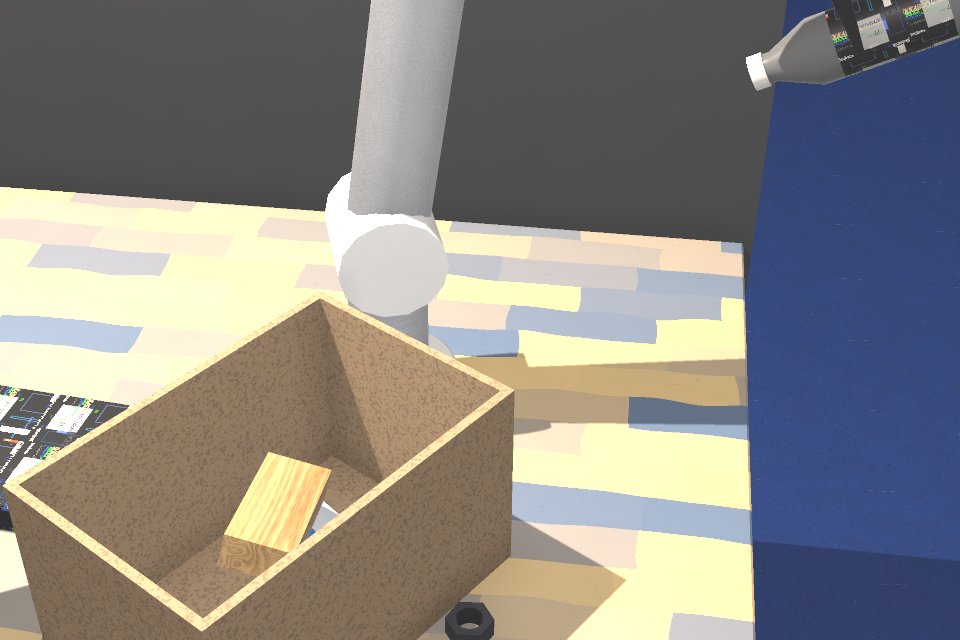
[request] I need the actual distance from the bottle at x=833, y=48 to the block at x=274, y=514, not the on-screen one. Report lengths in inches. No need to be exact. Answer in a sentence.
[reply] Measured point to point, the bottle at x=833, y=48 and the block at x=274, y=514 are 23 inches apart.
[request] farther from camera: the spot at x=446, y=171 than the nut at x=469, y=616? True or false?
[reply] True
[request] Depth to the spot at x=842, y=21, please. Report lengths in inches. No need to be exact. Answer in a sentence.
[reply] The spot at x=842, y=21 is at a depth of 44 inches.
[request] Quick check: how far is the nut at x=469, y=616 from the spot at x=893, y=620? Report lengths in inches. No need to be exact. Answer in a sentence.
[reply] The 3D distance between the nut at x=469, y=616 and the spot at x=893, y=620 comes to 54 inches.
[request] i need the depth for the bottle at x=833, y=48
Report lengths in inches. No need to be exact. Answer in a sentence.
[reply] In camera coordinates, the bottle at x=833, y=48 has a depth of 45 inches.
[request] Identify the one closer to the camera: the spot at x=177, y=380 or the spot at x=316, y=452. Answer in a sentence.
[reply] Out of the spot at x=177, y=380 and the spot at x=316, y=452, closest to the camera is the spot at x=177, y=380.
